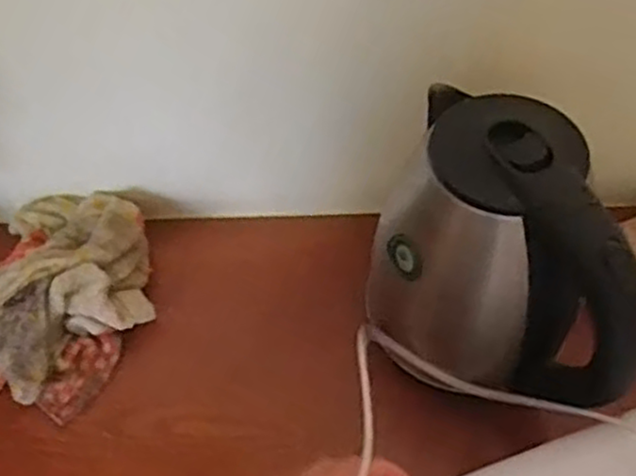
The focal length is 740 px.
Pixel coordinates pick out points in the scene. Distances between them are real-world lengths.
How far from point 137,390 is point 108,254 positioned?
113 millimetres

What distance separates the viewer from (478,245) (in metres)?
0.468

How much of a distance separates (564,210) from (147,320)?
1.119 ft

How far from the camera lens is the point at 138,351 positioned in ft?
1.983

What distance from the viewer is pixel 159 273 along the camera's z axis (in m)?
0.645

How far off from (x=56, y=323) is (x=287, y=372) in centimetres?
19.0

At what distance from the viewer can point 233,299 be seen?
633 mm

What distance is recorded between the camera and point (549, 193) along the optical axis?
41.9 cm

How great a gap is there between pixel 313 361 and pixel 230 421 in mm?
80

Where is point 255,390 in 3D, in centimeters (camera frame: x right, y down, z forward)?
(-4.9, 12.1, 58.2)

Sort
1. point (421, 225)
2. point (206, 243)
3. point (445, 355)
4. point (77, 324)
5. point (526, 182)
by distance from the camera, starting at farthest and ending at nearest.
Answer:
point (206, 243) > point (77, 324) > point (445, 355) > point (421, 225) > point (526, 182)

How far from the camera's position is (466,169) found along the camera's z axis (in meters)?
0.433

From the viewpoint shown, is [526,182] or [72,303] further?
[72,303]

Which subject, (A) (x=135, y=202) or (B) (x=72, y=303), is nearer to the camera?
(B) (x=72, y=303)

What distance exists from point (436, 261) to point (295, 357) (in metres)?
0.165

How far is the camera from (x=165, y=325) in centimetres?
61.9

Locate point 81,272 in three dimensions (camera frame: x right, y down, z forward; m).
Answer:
(-0.191, 0.028, 0.586)

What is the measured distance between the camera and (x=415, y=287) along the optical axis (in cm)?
51.7

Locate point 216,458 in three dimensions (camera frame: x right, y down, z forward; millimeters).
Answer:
(-76, 165, 547)

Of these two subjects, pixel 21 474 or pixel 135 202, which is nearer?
pixel 21 474

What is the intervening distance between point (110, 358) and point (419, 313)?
0.256 meters

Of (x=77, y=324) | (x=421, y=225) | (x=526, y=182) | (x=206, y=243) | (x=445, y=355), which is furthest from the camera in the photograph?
(x=206, y=243)

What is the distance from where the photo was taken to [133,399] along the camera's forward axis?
58.2 centimetres
